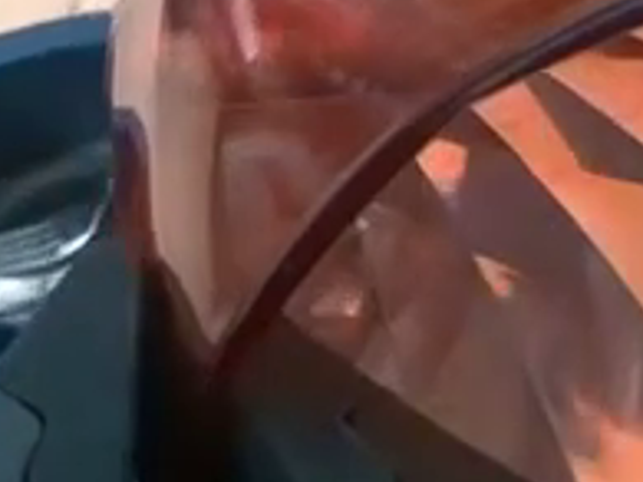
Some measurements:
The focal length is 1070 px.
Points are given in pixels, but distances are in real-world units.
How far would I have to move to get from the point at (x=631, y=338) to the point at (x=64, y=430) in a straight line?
11.2 centimeters
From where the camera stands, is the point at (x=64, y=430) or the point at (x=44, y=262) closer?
the point at (x=64, y=430)
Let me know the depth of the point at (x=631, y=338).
16.3 centimeters
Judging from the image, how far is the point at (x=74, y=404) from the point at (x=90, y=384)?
0.3 centimeters
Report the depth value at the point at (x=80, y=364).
7.6 centimeters
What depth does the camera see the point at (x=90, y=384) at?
7.3 centimeters
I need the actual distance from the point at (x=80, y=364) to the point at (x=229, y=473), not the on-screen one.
1.3 centimeters
